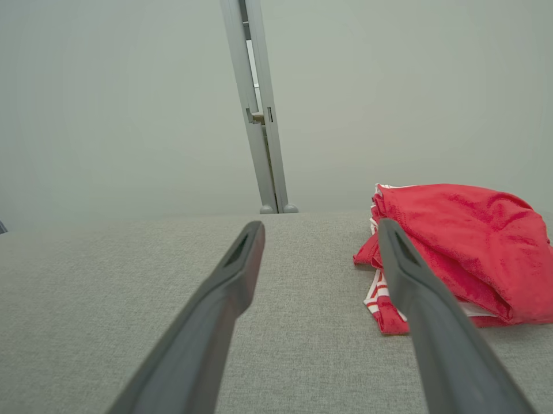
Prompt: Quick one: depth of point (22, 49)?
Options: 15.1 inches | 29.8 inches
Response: 29.8 inches

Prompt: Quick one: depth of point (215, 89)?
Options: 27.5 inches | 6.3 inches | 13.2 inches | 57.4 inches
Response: 27.5 inches

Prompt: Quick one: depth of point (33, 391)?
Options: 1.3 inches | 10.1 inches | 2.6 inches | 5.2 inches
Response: 10.1 inches

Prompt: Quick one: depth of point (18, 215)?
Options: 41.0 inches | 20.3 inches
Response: 41.0 inches

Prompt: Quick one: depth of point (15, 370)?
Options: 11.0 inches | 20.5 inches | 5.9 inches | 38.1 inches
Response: 11.0 inches

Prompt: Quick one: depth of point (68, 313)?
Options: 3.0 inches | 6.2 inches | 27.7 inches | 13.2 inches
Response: 13.2 inches

